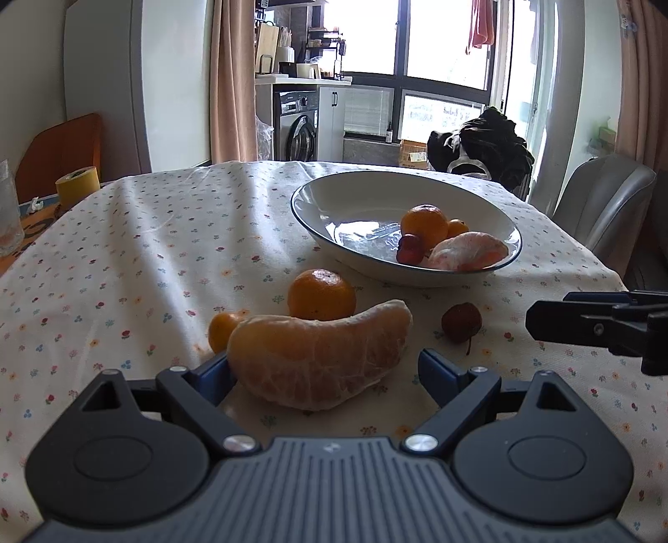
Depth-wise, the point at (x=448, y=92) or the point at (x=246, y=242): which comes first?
The point at (x=246, y=242), it seems.

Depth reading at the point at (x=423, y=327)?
Maybe 19.4 centimeters.

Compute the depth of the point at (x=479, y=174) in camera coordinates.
Maybe 104.5 centimeters.

